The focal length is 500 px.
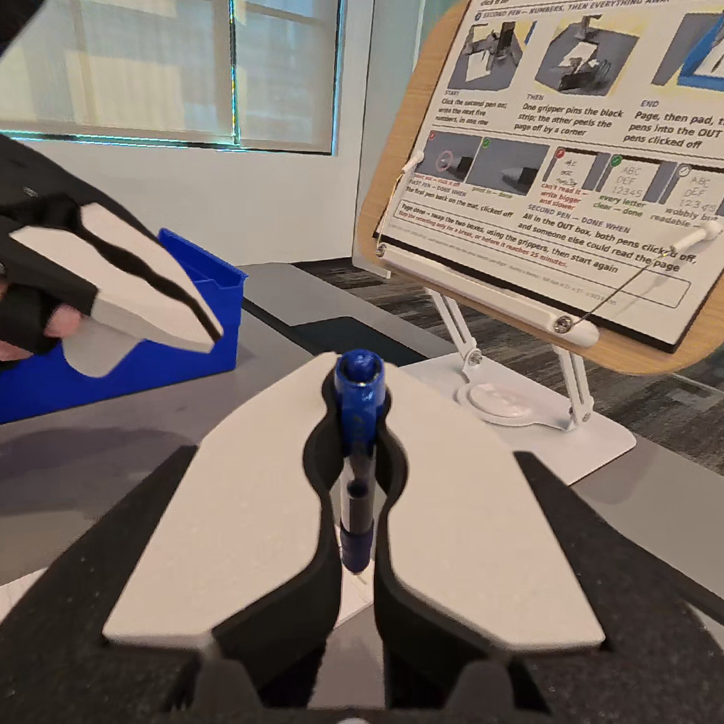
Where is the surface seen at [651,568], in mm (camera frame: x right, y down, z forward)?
(42, 30, 70)

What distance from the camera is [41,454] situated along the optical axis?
0.368 m

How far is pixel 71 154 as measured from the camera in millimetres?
2546

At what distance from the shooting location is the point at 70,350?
247 millimetres

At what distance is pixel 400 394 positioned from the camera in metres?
0.110

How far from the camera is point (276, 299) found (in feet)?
2.416

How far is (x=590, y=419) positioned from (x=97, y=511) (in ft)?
1.441

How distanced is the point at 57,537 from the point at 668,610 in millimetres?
336

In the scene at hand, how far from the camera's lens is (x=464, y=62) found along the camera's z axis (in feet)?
1.456

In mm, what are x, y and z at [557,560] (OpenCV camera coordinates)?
(29, 30, 71)

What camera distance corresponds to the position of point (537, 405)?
0.502 meters

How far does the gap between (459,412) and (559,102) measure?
0.351 m

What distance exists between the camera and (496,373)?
1.856 ft

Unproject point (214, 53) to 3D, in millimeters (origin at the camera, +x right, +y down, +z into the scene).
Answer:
(-806, -1660, 2897)

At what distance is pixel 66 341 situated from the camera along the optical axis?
0.799 feet
